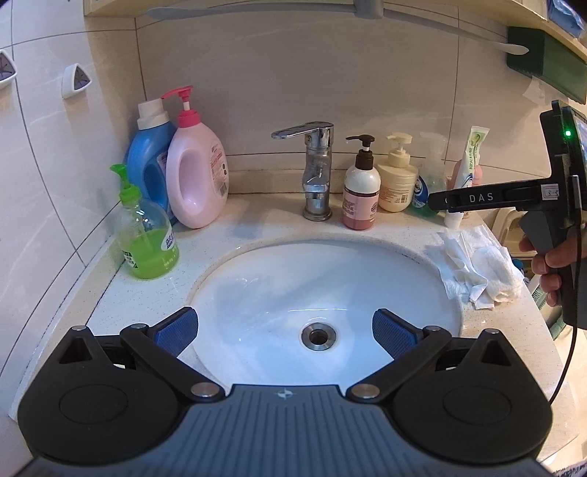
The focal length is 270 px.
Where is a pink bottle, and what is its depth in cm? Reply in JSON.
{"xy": [196, 171], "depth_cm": 40.2}
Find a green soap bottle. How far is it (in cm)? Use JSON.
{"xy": [145, 237], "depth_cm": 33.8}
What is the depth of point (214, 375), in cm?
26.0
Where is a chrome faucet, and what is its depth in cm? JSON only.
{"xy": [318, 133], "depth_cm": 37.8}
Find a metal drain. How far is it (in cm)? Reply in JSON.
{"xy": [318, 337], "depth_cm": 47.6}
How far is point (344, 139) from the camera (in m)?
0.479
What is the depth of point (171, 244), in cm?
37.2
